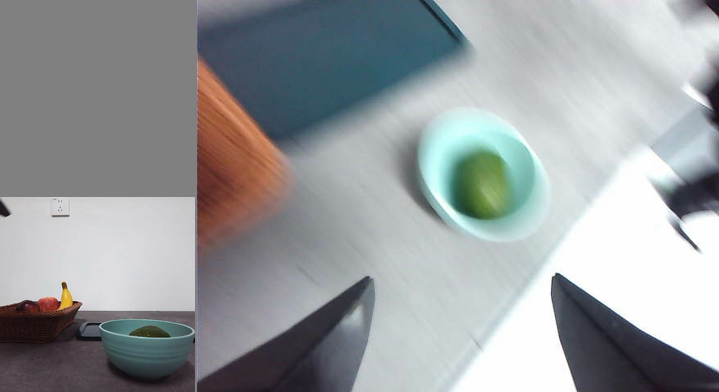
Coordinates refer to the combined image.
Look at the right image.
From the hand's current position, the teal bowl at (434, 156) is to the left.
With respect to the fingers, the avocado at (481, 184) is located on the right.
The forward distance from the fingertips along the gripper's pointing direction to the teal bowl at (434, 156) is 9.8 inches.
